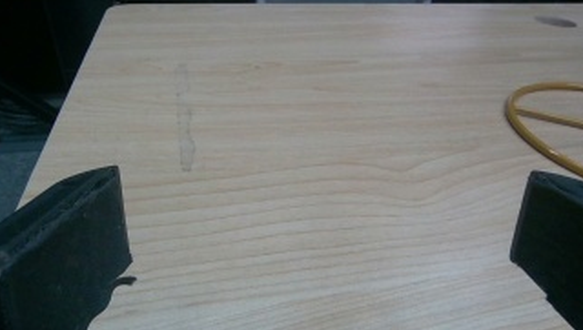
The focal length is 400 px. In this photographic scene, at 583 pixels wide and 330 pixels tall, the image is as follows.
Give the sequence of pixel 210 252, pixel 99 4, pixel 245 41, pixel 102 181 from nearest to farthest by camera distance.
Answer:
pixel 102 181
pixel 210 252
pixel 245 41
pixel 99 4

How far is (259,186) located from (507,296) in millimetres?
124

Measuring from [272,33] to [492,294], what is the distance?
328mm

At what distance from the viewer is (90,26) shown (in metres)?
1.337

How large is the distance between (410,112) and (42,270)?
0.267 metres

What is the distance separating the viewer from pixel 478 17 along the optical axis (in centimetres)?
51.2

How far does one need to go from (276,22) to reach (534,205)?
0.401 meters

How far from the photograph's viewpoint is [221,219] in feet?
0.622

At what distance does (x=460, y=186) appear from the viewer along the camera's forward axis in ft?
0.727

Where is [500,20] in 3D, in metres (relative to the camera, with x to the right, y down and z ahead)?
(0.265, -0.183, 0.508)

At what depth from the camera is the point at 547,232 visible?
83mm

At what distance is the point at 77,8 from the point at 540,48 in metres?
1.354

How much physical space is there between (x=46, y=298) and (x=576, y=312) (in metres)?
0.095

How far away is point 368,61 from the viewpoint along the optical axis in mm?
365

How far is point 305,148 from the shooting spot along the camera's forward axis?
0.797 feet

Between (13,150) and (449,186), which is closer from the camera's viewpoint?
(449,186)

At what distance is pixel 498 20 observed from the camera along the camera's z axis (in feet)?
1.664

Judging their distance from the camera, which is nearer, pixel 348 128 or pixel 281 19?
pixel 348 128

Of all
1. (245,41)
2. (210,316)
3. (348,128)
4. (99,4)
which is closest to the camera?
(210,316)

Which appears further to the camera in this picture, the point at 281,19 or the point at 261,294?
the point at 281,19

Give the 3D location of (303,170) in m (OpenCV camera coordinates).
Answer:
(0.007, 0.003, 0.225)

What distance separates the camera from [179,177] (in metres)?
0.213

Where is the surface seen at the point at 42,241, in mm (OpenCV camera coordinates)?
(-38, 12, 60)
